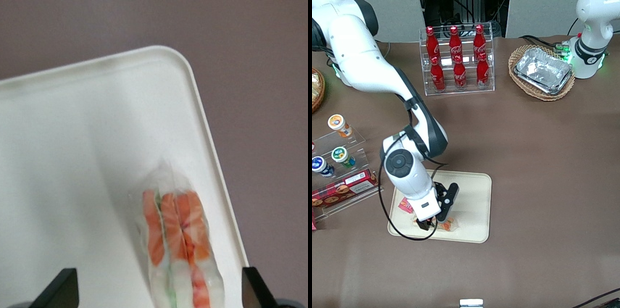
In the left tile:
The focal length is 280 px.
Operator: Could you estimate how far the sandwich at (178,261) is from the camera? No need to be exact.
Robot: It's roughly 21cm from the lens.
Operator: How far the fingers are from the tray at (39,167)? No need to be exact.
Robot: 17cm.
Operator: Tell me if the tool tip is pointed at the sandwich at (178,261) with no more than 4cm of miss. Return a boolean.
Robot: True
